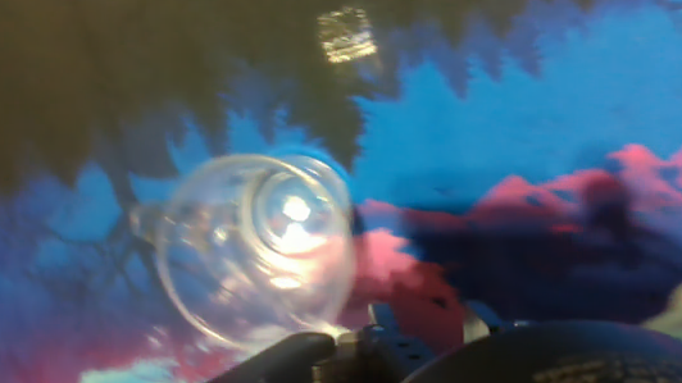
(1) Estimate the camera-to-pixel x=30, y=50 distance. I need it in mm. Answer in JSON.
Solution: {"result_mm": 396}
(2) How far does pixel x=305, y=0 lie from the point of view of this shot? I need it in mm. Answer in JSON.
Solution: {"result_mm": 380}
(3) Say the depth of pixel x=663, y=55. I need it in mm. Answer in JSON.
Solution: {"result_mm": 367}
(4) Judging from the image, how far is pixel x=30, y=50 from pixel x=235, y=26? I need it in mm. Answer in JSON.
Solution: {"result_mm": 145}
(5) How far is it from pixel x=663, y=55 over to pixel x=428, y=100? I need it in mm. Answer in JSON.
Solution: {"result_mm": 147}
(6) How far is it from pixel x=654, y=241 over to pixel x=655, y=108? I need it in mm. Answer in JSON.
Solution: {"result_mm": 85}
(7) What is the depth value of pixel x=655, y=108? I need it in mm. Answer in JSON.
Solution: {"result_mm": 371}
